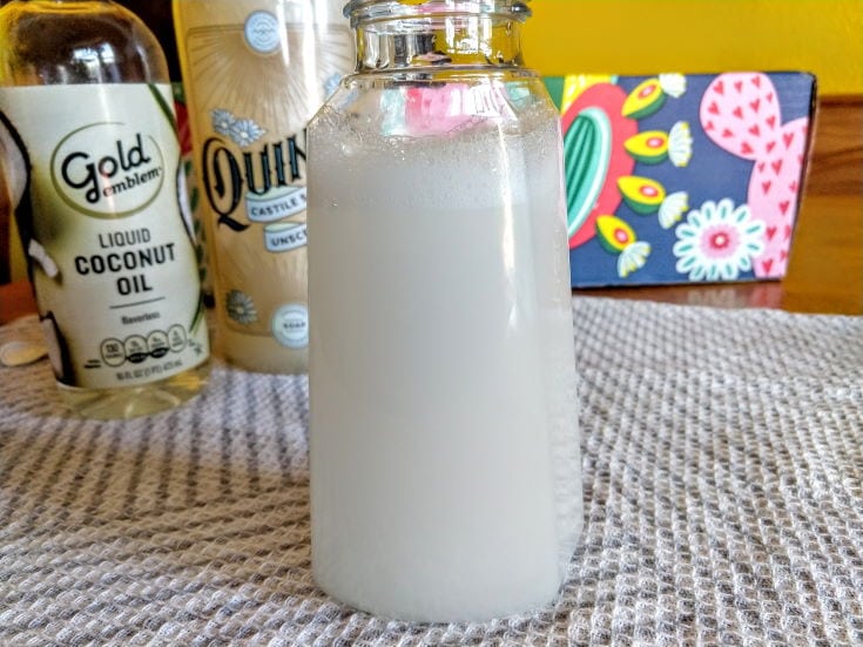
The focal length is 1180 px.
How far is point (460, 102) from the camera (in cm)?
29.1
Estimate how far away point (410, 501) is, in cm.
29.7
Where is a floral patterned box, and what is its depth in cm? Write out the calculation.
Location: (682, 175)
Edges: (567, 196), (807, 152)
Size in the image = √((807 - 567)² + (196 - 152)²) = 244 px
True size ≈ 10.9 cm
Depth = focal length × true size / size in the image = 1180 × 10.9 / 244 = 52.7 cm
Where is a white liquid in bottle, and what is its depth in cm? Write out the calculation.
Location: (439, 372)
Edges: (432, 143), (450, 619)
Size in the image = √((450 - 432)² + (619 - 143)²) = 476 px
True size ≈ 11.9 cm
Depth = focal length × true size / size in the image = 1180 × 11.9 / 476 = 29.5 cm
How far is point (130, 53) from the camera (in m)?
0.40
